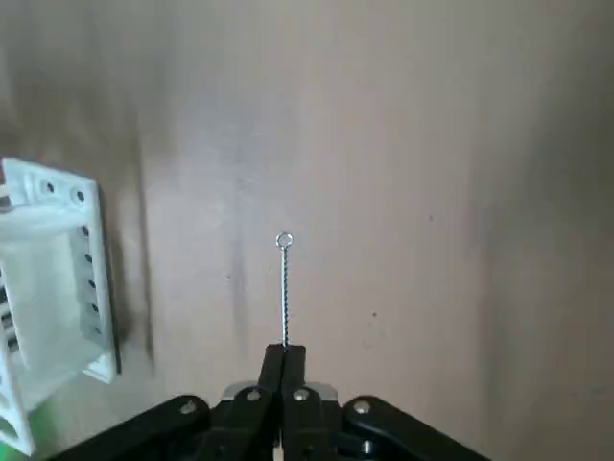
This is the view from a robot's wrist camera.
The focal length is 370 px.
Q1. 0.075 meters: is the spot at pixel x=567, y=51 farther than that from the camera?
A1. yes

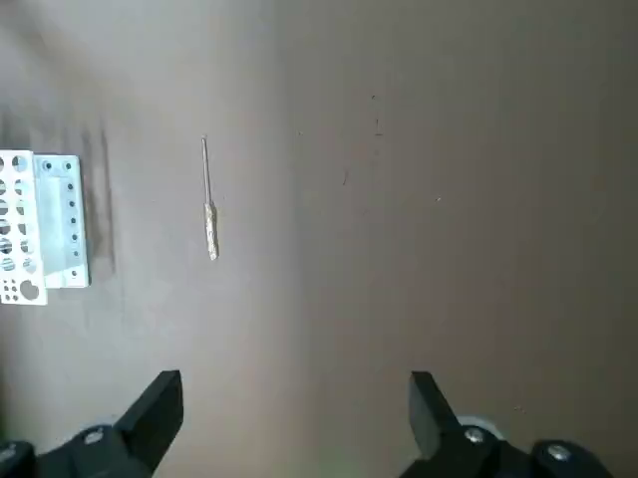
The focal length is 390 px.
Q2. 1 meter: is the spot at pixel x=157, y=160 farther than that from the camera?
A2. no

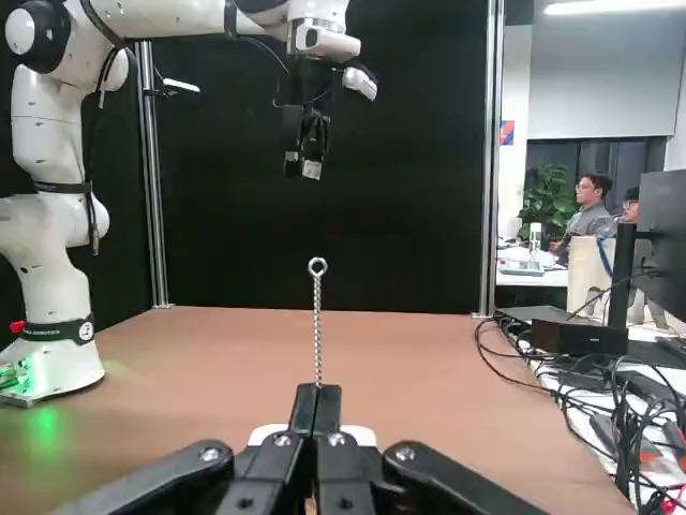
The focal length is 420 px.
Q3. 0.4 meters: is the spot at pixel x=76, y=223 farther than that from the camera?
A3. yes

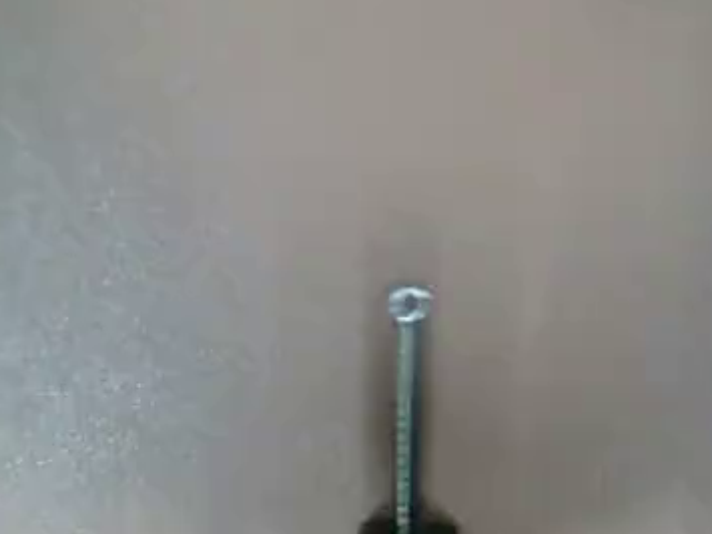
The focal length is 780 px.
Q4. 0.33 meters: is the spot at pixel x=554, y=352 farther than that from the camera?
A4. no

